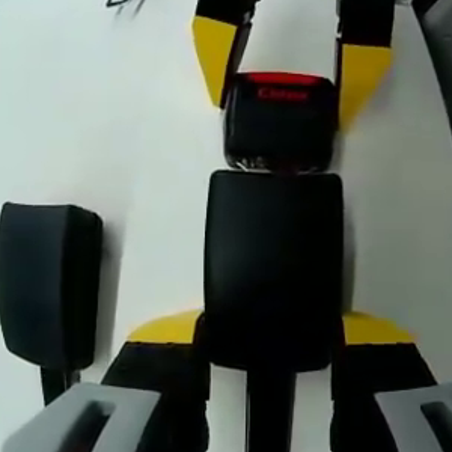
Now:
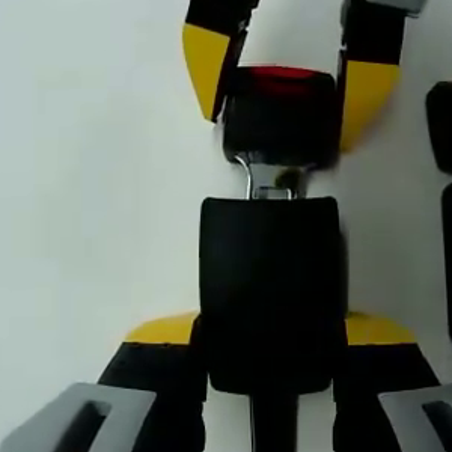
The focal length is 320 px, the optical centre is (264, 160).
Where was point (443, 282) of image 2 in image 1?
hidden
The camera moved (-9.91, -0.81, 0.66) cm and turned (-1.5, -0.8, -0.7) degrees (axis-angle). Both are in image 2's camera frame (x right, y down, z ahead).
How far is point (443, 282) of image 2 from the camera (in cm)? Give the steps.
Same point in image 1: hidden, so can't triangulate
Estimated depth ≈ 12.5 cm
